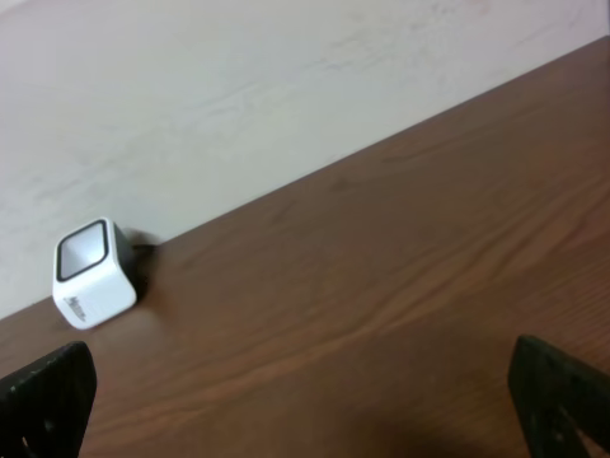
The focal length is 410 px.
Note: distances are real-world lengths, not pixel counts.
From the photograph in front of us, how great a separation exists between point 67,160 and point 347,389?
1.569 ft

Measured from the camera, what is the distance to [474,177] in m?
0.439

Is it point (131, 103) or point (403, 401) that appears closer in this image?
point (403, 401)

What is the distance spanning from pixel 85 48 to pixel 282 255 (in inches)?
13.59

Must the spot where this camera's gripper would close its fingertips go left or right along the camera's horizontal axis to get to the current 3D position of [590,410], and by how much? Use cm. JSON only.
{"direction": "right", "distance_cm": 5.1}

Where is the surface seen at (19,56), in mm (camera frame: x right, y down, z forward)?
(-341, -206, 480)

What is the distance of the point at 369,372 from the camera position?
0.292 m

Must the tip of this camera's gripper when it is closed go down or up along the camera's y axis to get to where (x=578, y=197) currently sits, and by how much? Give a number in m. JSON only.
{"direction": "up", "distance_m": 0.061}

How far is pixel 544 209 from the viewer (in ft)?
1.176

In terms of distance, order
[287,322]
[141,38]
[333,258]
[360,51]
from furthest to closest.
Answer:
[360,51] → [141,38] → [333,258] → [287,322]

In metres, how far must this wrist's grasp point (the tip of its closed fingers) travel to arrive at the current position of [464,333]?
0.226

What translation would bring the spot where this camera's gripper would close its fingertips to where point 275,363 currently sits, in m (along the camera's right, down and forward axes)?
(-0.022, 0.074, 0.239)

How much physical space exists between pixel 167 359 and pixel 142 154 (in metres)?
0.294

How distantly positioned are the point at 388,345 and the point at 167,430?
185 mm

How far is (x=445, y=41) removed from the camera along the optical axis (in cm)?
55.8

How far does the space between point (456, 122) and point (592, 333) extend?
0.378 meters

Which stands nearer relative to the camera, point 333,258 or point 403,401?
point 403,401

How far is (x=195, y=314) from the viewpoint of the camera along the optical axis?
43.5 centimetres

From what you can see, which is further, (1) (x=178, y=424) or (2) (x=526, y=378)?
(1) (x=178, y=424)

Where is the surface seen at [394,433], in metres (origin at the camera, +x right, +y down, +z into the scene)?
(0.054, 0.123, 0.248)

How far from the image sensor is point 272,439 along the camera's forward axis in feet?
0.911

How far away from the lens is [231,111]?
551 millimetres

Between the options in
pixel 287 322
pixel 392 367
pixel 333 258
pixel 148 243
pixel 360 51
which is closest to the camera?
pixel 392 367

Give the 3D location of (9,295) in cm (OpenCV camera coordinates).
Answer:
(-45.7, 10.3, 62.2)

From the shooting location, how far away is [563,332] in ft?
0.854

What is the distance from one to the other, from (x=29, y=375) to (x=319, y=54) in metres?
0.534

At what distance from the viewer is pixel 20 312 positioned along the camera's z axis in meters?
0.626
